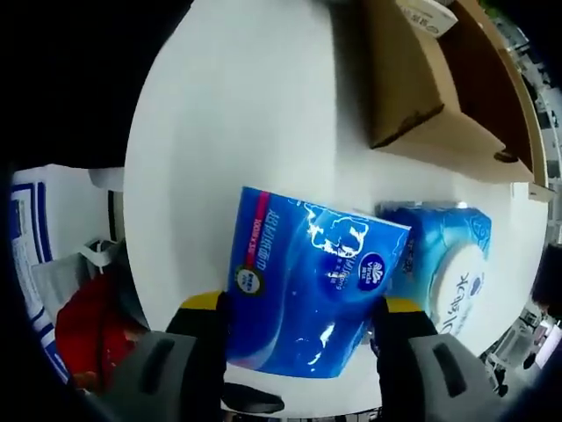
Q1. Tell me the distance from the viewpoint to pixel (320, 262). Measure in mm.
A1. 81 millimeters.

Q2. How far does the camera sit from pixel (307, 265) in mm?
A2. 81 millimeters.

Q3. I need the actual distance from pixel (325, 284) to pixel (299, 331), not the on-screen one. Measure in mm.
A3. 34 millimeters.

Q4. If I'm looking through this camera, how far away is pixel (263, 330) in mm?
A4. 87 millimeters.

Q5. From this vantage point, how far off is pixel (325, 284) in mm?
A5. 82 millimeters.

